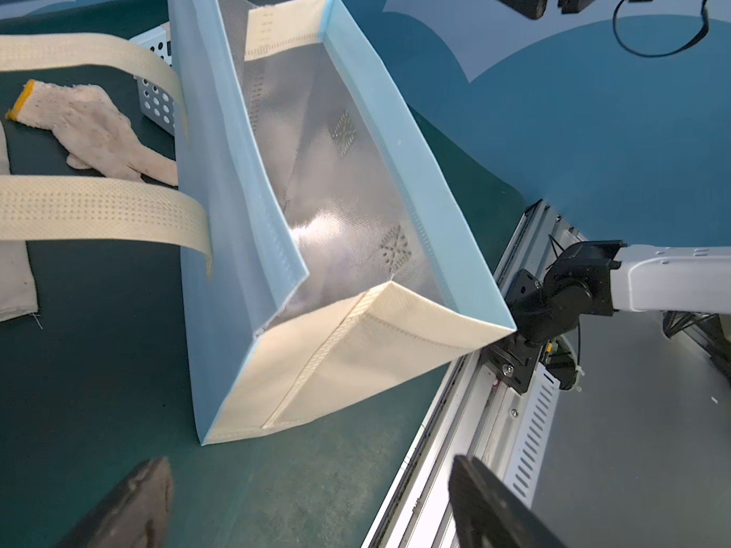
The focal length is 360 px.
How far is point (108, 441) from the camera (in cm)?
29.3
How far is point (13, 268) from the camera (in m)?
0.322
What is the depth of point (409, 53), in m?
0.702
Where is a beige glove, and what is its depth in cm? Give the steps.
Location: (84, 121)
Opposite edges: (28, 82), (146, 174)
Apparent size = sqrt((146 - 28)**2 + (174 - 82)**2) = 150 px
True size ~ 17.2 cm
Depth = focal length * true size / apparent size = 360 * 17.2 / 150 = 41.3 cm
